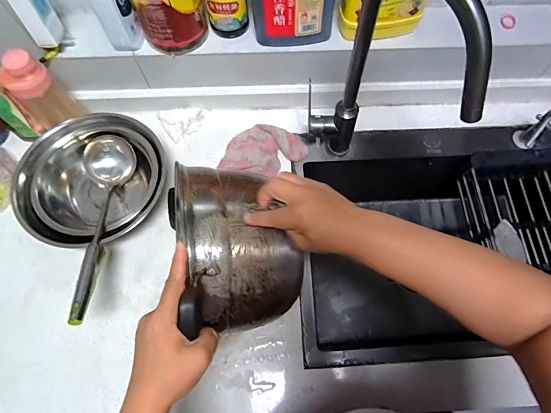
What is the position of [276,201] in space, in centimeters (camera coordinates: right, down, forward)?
(0.1, -0.6, 40.2)

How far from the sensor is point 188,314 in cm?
33.5

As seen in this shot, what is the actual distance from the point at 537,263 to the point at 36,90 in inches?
38.39

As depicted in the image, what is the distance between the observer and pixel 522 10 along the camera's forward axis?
650 millimetres

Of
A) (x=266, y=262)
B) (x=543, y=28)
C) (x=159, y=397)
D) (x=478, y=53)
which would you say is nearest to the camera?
(x=159, y=397)

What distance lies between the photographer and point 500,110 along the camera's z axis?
728 millimetres

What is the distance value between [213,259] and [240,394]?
28.8cm

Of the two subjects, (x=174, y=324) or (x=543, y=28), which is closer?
(x=174, y=324)

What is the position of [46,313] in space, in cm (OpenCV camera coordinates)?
(-36.9, 17.3, 59.4)

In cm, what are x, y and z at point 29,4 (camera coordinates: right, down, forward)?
(-36.9, -30.5, 55.6)

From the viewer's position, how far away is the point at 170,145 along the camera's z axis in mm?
722

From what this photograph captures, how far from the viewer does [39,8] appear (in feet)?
1.874

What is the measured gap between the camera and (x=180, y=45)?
0.624 meters

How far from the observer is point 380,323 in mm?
782

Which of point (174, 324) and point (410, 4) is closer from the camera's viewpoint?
point (174, 324)

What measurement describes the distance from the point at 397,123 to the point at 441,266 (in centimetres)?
47.2

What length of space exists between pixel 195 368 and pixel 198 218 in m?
0.155

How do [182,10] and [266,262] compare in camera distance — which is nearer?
[266,262]

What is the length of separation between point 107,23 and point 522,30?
2.431 feet

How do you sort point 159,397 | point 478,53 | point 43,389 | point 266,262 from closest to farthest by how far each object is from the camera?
point 159,397 < point 478,53 < point 266,262 < point 43,389

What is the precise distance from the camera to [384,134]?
732 mm

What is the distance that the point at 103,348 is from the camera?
1.934ft

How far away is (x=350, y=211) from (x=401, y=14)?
1.384 feet
